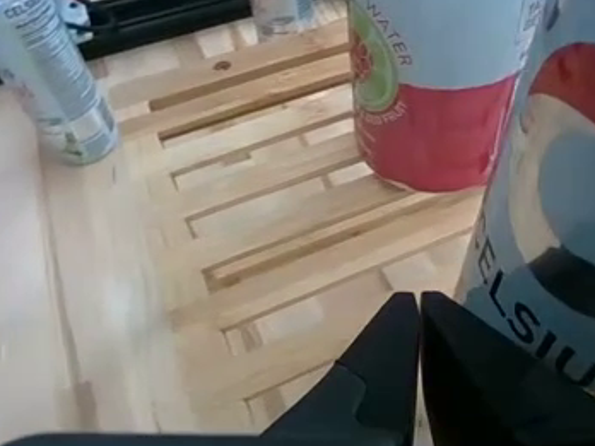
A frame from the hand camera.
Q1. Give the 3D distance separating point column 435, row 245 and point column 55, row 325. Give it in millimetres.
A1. approx. 300 millimetres

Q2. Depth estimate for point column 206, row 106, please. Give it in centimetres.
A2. approx. 26.9 centimetres

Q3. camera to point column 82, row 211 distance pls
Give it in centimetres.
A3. approx. 46.7 centimetres

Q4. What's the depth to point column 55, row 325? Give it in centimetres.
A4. approx. 40.5 centimetres

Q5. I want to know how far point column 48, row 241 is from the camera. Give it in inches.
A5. approx. 17.8 inches

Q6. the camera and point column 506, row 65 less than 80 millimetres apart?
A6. nope

